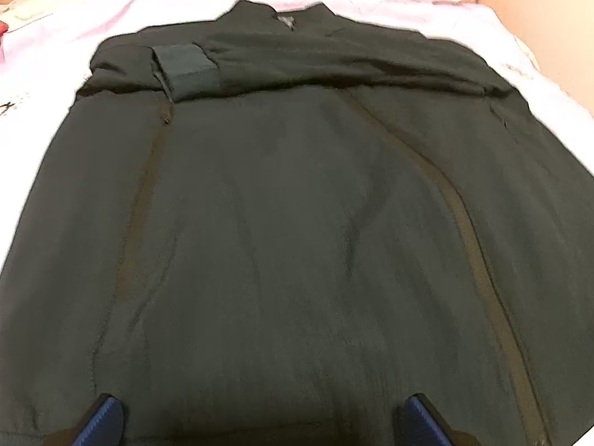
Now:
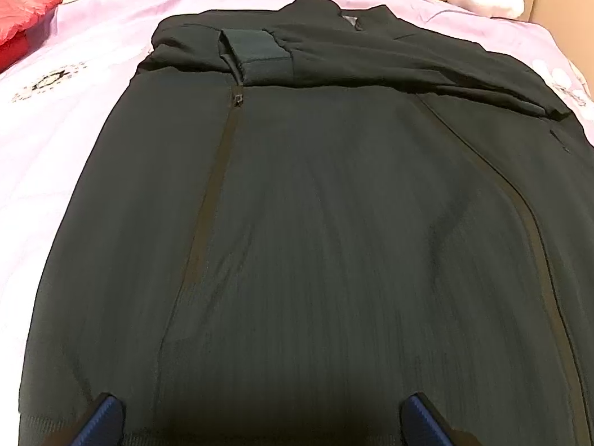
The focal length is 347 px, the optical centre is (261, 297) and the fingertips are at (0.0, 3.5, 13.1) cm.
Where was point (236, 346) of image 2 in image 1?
[159, 350]
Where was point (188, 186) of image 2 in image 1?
[117, 207]
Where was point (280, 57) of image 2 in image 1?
[207, 70]
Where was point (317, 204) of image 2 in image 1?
[235, 210]
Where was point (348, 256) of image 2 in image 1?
[262, 256]
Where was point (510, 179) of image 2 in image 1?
[437, 162]
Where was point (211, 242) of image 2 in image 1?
[137, 257]
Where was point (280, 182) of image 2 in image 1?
[201, 193]
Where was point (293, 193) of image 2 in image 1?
[212, 203]
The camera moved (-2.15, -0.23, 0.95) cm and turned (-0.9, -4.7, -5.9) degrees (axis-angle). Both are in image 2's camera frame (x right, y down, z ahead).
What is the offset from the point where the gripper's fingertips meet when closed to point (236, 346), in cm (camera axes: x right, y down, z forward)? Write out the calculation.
Same point in image 1: (159, 350)
Lens distortion: too large to triangulate
Depth ≈ 12.2 cm
Right of the camera = (x − centre x) × depth ÷ focal length = (236 − 261) × 12.2 ÷ 347 = -0.9 cm
Down from the camera = (y − centre y) × depth ÷ focal length = (346 − 297) × 12.2 ÷ 347 = 1.7 cm
Offset = (right, down, depth) − fingertips = (-0.9, 1.7, 12.2) − (0.0, 3.5, 13.1) = (-0.9, -1.8, -0.9) cm
Would the fingertips close on that exact spot? no
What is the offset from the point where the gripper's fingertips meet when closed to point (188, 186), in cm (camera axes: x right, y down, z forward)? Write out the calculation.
Same point in image 1: (117, 207)
Lens distortion: too large to triangulate
Depth ≈ 17.1 cm
Right of the camera ≈ -3.8 cm
Down from the camera ≈ -5.8 cm
Offset = (right, down, depth) − fingertips = (-3.8, -5.8, 17.1) − (0.0, 3.5, 13.1) = (-3.8, -9.3, 4.0) cm
Would the fingertips close on that exact spot? no
